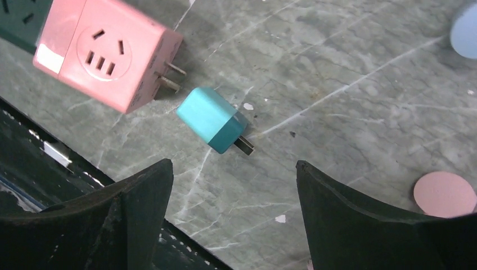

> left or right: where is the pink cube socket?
left
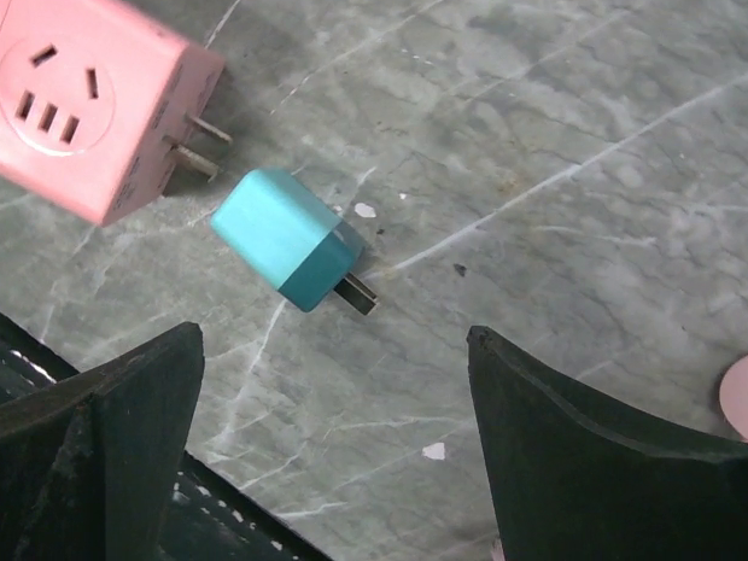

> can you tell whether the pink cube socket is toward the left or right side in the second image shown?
left
